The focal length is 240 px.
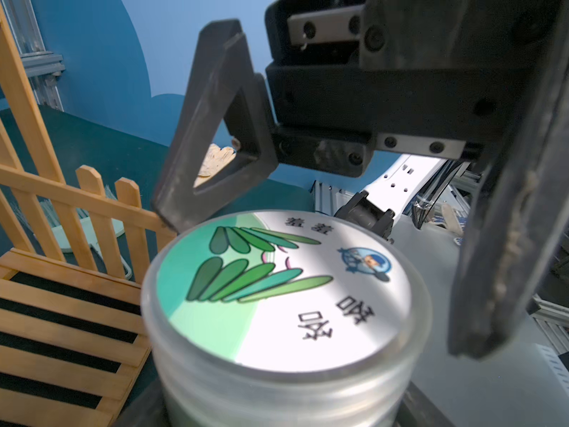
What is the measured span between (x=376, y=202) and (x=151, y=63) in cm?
54.2

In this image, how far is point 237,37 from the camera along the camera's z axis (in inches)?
3.95

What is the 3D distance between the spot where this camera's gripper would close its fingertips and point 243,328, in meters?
0.045

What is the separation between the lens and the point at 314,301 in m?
0.068

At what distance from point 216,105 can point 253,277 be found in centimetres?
6.8

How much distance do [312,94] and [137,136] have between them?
64.1cm

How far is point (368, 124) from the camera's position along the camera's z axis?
116 millimetres

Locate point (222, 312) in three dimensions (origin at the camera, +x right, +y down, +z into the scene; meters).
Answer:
(-0.017, 0.025, 0.063)

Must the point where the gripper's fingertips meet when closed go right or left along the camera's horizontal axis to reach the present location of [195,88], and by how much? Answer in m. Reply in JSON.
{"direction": "left", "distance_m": 0.034}

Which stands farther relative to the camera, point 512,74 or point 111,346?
point 111,346

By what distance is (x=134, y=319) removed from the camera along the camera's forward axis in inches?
10.72

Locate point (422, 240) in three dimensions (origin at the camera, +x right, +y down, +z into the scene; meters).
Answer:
(0.349, 0.066, 0.606)

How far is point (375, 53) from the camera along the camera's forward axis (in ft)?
0.304

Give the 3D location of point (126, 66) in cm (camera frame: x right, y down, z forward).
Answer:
(-34.5, -29.7, 54.1)

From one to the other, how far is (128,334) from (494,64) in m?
0.351

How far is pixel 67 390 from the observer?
0.706 feet

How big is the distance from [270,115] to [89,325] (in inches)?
11.72

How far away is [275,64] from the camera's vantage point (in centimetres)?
11.7

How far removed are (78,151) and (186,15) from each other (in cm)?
32.8

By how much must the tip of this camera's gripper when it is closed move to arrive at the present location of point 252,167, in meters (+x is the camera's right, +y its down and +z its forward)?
(-0.016, -0.080, 0.038)

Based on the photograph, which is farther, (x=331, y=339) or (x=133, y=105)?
(x=133, y=105)

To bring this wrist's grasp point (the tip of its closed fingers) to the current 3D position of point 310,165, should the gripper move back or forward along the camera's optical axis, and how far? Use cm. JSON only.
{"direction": "forward", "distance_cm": 4.5}

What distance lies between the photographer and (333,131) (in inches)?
4.90

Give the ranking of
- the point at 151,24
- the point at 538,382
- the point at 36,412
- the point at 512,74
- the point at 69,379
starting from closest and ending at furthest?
the point at 512,74 → the point at 36,412 → the point at 69,379 → the point at 538,382 → the point at 151,24

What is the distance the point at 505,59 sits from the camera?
0.260 feet

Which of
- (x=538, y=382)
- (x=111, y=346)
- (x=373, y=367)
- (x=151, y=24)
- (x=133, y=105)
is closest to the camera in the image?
(x=373, y=367)

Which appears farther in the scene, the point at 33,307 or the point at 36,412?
the point at 33,307
